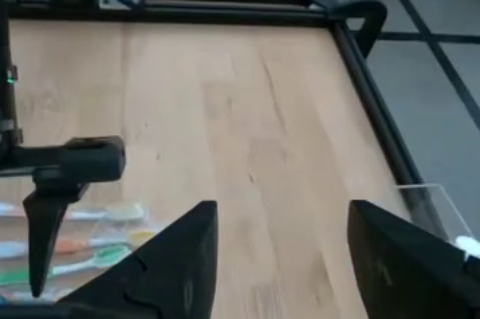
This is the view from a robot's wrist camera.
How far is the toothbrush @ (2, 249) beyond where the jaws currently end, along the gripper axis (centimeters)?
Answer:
21.6 cm along the approach axis.
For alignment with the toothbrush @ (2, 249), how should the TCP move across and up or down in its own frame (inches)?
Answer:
Move 8.5 in to the left and 6.3 in down.
